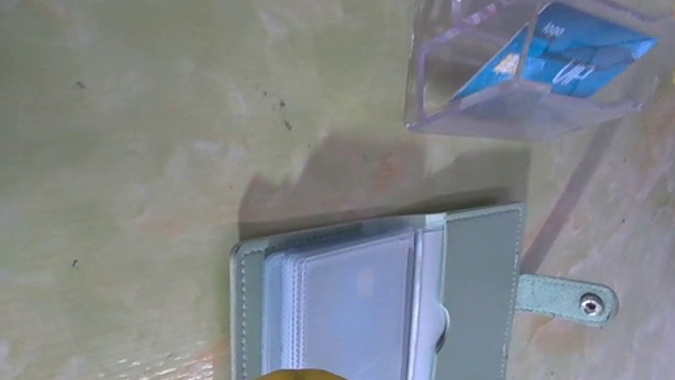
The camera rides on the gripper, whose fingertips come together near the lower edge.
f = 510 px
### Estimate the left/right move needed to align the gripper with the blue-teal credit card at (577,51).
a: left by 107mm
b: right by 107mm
b

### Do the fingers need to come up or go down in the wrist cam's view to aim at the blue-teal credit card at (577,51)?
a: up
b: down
a

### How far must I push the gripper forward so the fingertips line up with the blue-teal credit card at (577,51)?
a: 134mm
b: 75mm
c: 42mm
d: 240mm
a

